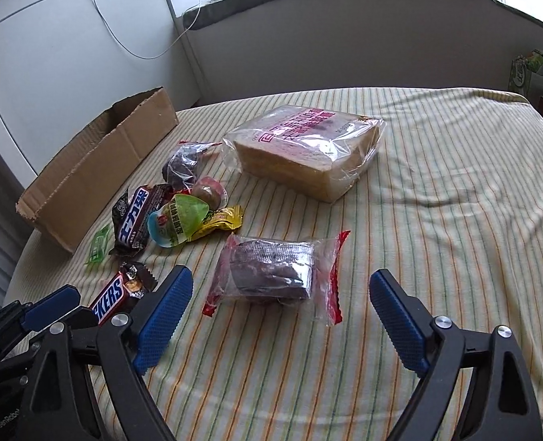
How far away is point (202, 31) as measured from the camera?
582 mm

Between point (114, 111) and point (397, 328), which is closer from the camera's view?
point (397, 328)

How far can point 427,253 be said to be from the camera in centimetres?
12.8

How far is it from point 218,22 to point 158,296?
2.593 feet

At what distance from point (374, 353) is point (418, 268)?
56mm

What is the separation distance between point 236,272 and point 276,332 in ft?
0.131

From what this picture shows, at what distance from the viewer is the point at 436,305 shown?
107 millimetres

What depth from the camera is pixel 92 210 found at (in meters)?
0.222

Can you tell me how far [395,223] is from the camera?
0.150m

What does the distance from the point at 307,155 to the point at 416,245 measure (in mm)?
93

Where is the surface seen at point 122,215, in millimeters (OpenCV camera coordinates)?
(-131, -2, 188)

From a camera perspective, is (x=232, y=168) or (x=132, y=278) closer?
(x=132, y=278)

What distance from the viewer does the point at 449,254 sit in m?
0.122

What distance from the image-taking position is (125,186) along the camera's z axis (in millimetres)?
260

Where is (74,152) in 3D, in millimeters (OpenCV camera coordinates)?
(-335, -107, 306)

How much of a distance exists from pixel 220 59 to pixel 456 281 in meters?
0.825

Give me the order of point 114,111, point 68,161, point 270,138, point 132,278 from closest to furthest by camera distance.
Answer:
1. point 132,278
2. point 270,138
3. point 68,161
4. point 114,111

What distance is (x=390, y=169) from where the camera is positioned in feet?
0.592

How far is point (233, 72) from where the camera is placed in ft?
2.255

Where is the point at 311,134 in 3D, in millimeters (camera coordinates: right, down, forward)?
(29, -63, 171)

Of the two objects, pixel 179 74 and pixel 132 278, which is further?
pixel 179 74

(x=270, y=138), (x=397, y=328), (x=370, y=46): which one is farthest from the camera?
(x=370, y=46)

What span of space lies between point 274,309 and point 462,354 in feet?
0.331
